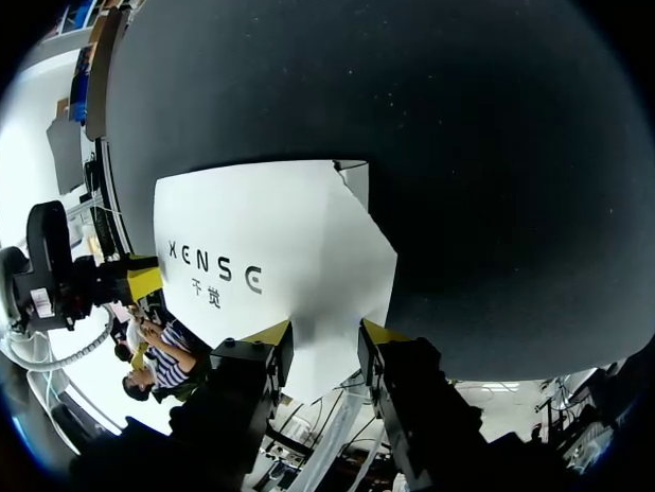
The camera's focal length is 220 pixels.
Q: farther from camera: the point at [494, 100] than the point at [243, 264]? Return JSON.
A: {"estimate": false}
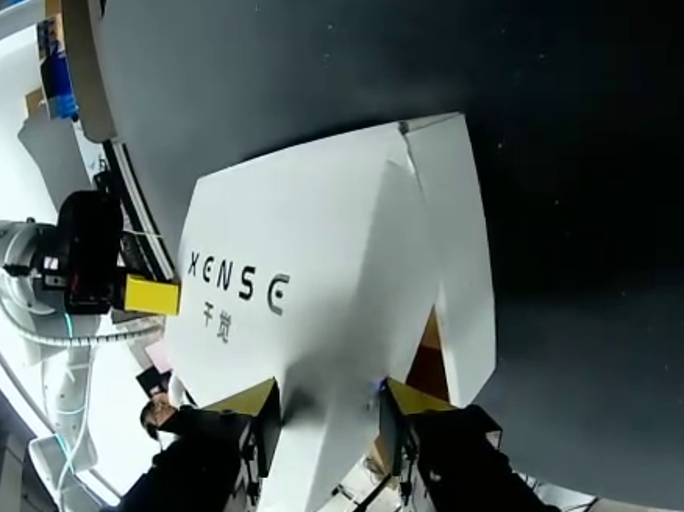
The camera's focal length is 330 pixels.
Q: farther from camera: the point at [570, 431] than the lid @ [330, 250]? Return JSON.
A: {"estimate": true}
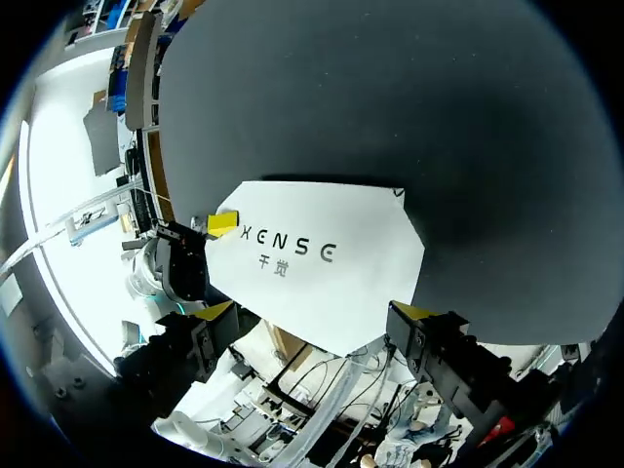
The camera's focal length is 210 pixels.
Q: farther from camera: the lid @ [323, 268] than the point at [214, 198]? Return JSON.
A: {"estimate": false}
